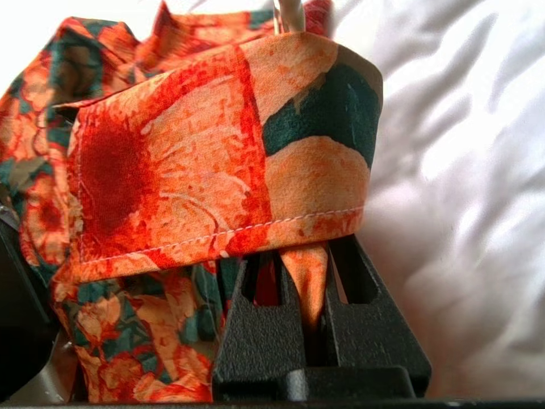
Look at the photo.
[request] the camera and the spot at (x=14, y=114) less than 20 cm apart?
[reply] No
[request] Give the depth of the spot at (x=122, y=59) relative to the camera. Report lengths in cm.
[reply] About 37.0 cm
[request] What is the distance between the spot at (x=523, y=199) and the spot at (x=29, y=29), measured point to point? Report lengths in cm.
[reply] About 54.3 cm
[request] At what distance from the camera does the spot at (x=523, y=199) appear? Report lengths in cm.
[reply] About 23.3 cm
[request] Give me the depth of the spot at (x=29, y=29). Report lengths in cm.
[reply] About 43.8 cm
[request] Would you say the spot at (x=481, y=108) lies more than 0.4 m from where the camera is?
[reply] No
